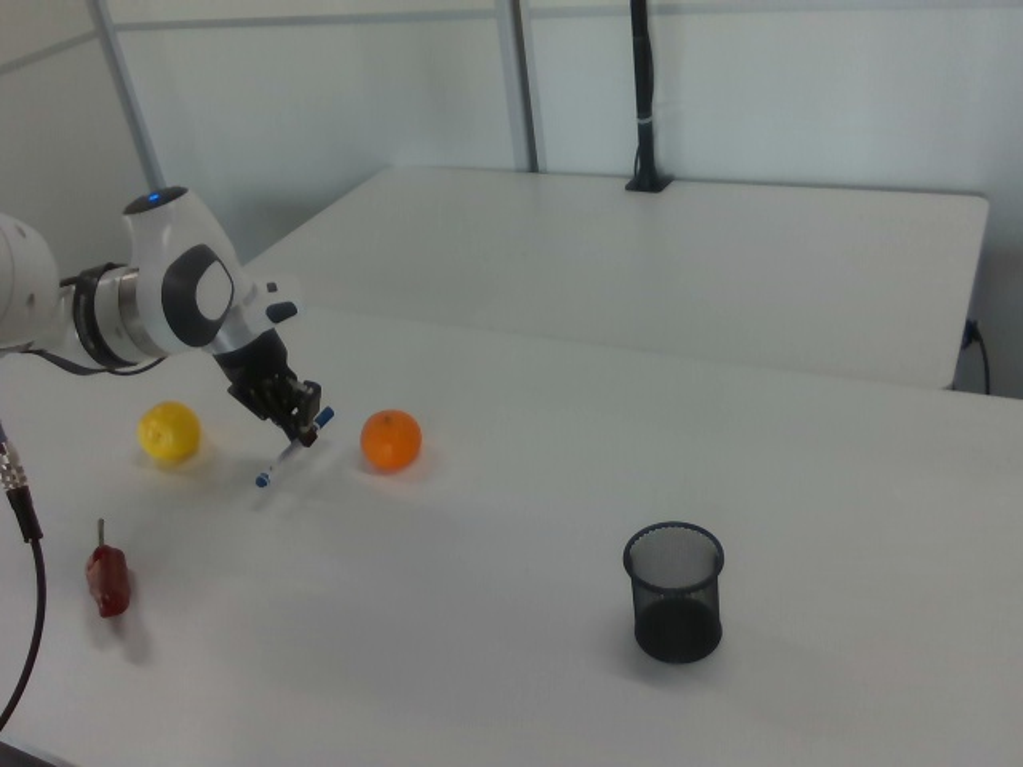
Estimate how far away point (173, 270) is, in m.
0.936
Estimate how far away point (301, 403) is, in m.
1.130
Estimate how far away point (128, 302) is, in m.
0.928
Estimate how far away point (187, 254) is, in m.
0.961
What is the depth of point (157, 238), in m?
0.954
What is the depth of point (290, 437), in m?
1.204
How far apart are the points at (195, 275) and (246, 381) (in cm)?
18.8
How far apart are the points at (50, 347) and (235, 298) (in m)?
0.195
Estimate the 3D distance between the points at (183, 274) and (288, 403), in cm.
26.5
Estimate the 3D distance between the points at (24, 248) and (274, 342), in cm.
39.8
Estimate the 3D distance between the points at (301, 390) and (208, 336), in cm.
17.8
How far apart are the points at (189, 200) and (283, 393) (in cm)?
25.5
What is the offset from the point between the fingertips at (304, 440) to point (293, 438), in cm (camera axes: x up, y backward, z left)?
0.2, 0.6, 1.3
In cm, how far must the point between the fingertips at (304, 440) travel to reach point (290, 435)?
2.0
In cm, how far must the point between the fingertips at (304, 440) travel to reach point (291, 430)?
2.1
